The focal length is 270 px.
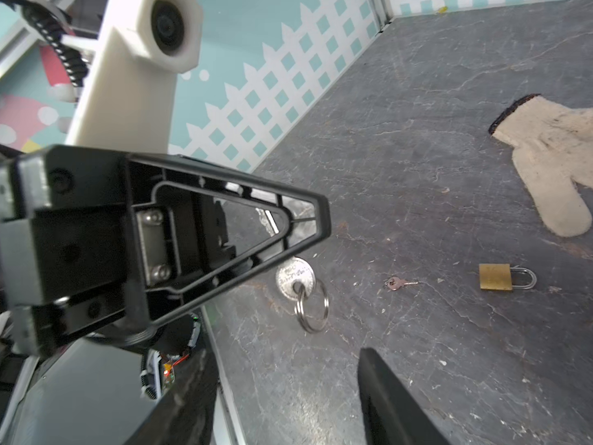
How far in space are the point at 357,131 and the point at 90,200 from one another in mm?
475

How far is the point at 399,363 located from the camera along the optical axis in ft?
0.93

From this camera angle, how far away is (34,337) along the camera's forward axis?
3.48 inches

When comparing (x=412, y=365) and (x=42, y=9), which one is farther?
(x=412, y=365)

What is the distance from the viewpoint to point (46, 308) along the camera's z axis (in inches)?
3.60

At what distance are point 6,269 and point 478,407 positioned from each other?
12.43 inches

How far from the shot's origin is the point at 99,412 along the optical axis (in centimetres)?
48.2

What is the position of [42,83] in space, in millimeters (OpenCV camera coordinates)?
(-446, -228, 457)

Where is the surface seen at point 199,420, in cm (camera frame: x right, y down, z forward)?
(-2.8, 5.3, 7.9)

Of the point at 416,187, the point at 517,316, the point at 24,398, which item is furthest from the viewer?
the point at 24,398

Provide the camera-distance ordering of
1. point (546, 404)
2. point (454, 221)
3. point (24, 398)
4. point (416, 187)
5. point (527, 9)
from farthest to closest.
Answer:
point (24, 398) → point (527, 9) → point (416, 187) → point (454, 221) → point (546, 404)

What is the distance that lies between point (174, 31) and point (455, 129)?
39.0cm

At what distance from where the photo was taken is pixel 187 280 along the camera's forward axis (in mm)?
113

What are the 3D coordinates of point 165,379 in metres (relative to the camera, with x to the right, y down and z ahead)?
(-0.212, 0.236, 0.441)

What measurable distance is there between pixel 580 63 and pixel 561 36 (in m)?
0.06

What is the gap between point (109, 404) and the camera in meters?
0.48

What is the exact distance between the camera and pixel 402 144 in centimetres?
42.9

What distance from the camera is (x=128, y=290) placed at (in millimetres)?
110

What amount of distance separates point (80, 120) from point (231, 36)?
1.864 feet

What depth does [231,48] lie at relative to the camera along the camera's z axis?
57.7 cm

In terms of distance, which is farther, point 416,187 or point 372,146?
point 372,146

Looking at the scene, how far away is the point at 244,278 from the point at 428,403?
0.24m

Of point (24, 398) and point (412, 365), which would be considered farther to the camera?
point (24, 398)
